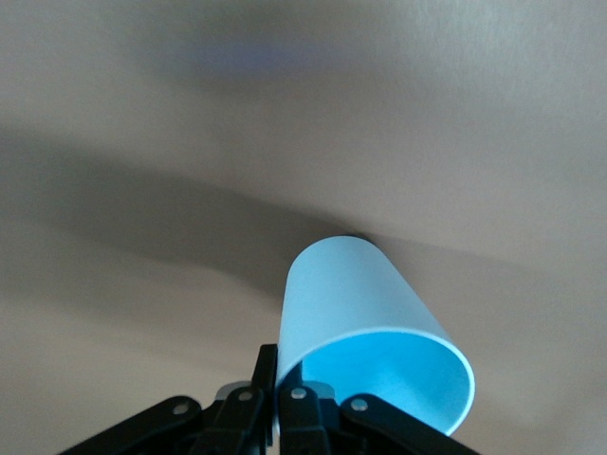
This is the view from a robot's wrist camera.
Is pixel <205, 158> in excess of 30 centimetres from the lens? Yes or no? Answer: No.
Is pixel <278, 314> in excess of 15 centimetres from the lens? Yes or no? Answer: Yes.
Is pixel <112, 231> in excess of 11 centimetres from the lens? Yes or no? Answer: Yes.
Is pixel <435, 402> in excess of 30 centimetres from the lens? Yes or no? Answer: No.
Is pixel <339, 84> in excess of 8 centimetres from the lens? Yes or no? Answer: Yes.
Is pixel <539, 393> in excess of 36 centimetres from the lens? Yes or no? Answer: No.
